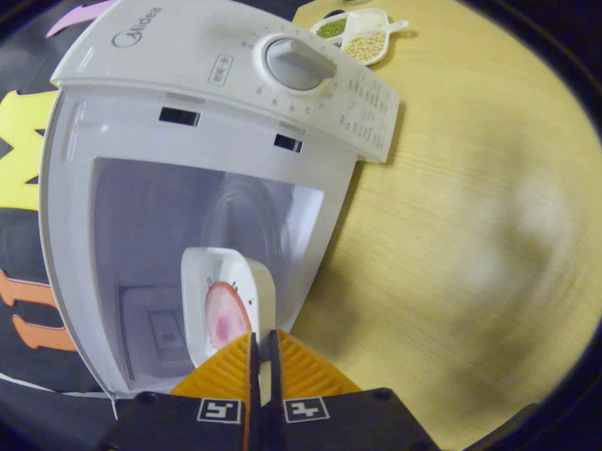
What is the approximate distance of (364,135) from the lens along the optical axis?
15.8 centimetres

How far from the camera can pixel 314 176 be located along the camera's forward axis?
187mm

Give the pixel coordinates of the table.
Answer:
(469,213)

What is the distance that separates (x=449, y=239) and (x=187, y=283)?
0.801 feet

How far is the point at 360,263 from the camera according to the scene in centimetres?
22.7

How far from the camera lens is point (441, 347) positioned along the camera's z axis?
150 mm

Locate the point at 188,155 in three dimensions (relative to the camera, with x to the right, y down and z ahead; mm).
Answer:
(-62, -47, 120)

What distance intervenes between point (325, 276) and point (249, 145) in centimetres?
17.9

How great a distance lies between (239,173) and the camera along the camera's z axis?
146mm

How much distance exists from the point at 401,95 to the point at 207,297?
0.291m

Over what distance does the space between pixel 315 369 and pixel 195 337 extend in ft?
0.592

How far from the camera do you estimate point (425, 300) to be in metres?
0.171

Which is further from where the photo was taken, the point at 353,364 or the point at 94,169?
the point at 353,364

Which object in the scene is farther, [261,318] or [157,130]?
[261,318]

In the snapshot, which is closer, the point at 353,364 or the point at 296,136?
the point at 296,136

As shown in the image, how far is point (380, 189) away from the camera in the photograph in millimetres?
214

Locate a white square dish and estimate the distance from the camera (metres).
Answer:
(227,306), 0.167 metres

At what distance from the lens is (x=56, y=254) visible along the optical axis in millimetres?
86

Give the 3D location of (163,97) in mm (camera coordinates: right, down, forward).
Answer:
(-66, -78, 92)
